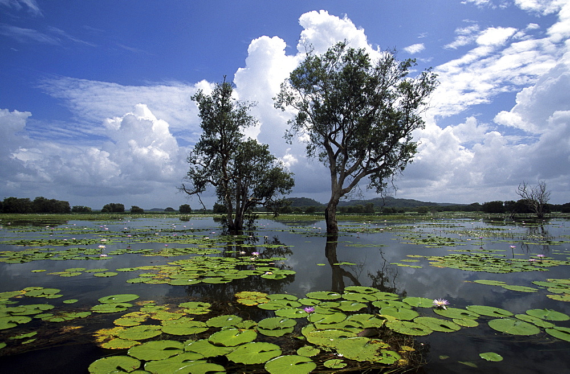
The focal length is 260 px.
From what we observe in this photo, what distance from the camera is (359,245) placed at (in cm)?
1231

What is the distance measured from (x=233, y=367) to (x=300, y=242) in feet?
36.4

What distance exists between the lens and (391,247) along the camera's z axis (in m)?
11.5

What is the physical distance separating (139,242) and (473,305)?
1329cm

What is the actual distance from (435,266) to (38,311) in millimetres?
8871

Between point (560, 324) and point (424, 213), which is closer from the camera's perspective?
point (560, 324)

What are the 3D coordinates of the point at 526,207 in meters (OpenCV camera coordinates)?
(47.25, 4.02, 51.25)

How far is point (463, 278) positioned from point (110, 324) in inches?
285

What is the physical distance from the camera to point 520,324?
3.52 metres

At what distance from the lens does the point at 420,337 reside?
3293 millimetres

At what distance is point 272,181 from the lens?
1972 cm

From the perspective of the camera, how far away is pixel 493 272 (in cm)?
674

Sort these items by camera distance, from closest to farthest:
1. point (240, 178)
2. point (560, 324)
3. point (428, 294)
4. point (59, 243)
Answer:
point (560, 324), point (428, 294), point (59, 243), point (240, 178)

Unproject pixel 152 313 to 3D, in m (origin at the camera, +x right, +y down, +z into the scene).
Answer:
(-1.99, 1.90, 3.93)

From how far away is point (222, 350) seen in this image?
2768mm

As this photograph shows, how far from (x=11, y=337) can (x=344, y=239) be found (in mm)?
13121

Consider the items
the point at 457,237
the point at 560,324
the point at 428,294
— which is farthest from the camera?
the point at 457,237

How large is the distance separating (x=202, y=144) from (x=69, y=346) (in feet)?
53.0

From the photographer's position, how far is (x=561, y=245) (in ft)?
38.1

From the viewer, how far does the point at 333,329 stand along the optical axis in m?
3.30

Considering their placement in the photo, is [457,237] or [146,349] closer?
[146,349]

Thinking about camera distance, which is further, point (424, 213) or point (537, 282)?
point (424, 213)

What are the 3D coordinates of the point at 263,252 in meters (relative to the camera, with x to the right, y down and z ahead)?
(-0.85, 2.62, 10.47)
